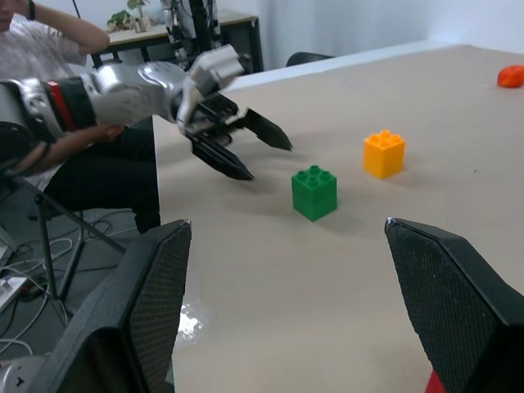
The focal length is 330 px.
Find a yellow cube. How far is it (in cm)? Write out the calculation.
Position in the image: (385, 147)
Endpoints: (384, 130), (384, 178)
Size in the image = 178 - 130 = 48 px
True size ≈ 4.9 cm
Distance from the camera = focal length × true size / size in the image = 330 × 4.9 / 48 = 33.7 cm
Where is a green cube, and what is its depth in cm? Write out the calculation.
Position in the image: (313, 184)
Endpoints: (313, 165), (317, 218)
Size in the image = √((317 - 313)² + (218 - 165)²) = 53 px
True size ≈ 4.9 cm
Distance from the camera = focal length × true size / size in the image = 330 × 4.9 / 53 = 30.5 cm
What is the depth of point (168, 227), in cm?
9.0
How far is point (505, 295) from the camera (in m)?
0.061
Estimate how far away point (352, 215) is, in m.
0.297
